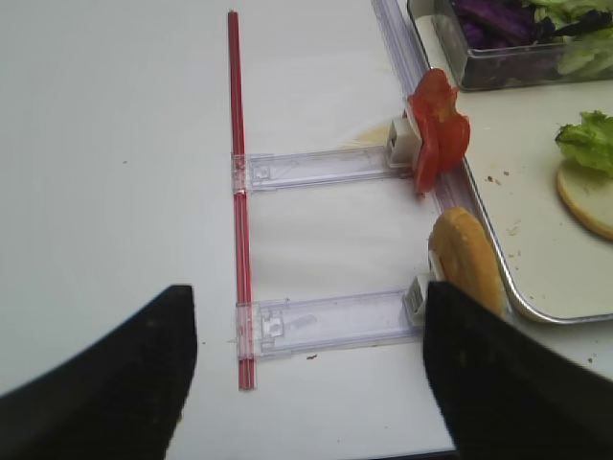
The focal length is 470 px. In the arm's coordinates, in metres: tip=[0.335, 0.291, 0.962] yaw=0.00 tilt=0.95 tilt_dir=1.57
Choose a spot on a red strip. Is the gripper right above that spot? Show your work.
Red strip: pixel (241, 219)
Where the gripper would land: (308, 429)
Offset right in the image ≈ -0.050 m
Offset up in the image ≈ 0.145 m
Image right, in the arm's axes = (cos(yaw), sin(yaw)) = (cos(0.00), sin(0.00)) = (1.000, 0.000)
Image up, in the arm's axes = (-sin(yaw), cos(yaw)) = (0.000, 1.000)
Move = offset right * image right + offset up * image up = -0.050 * (1.000, 0.000) + 0.145 * (0.000, 1.000) = (-0.050, 0.145) m
Goal = tip + move = (0.335, 0.291) + (-0.050, 0.145) = (0.285, 0.436) m
Distance to move = sqrt((-0.050)^2 + 0.145^2) = 0.153 m
Lined up (within 0.02 m)? 0.153 >= 0.02, so no
